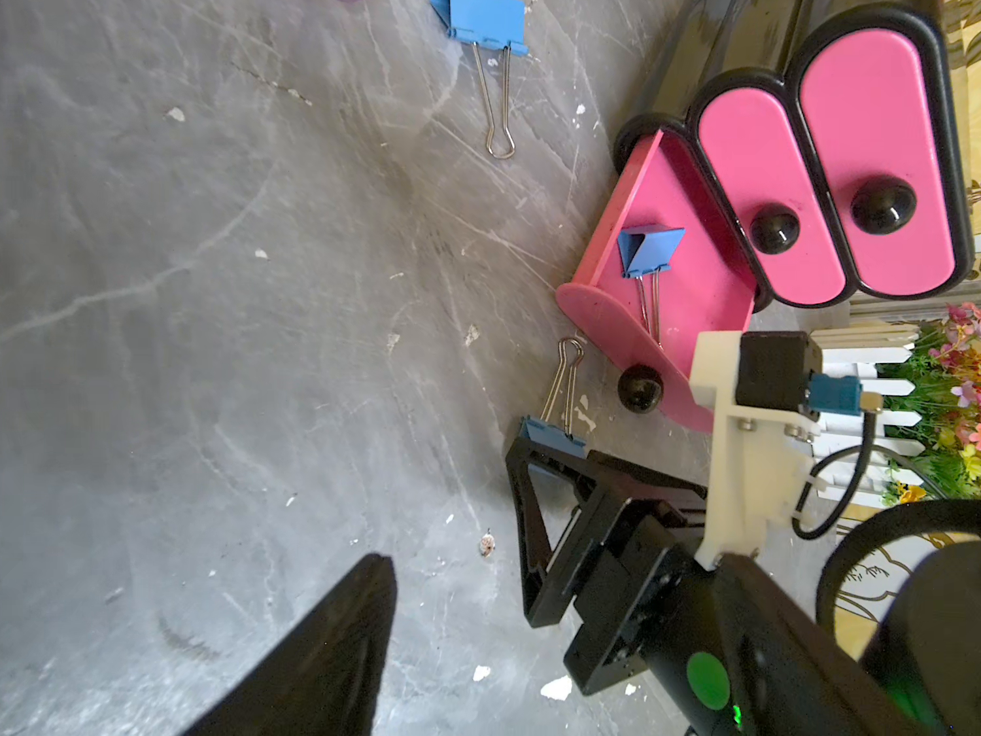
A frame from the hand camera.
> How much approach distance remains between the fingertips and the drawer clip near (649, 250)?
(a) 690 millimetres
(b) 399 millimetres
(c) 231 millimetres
c
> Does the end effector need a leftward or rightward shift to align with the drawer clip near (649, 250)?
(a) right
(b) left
a
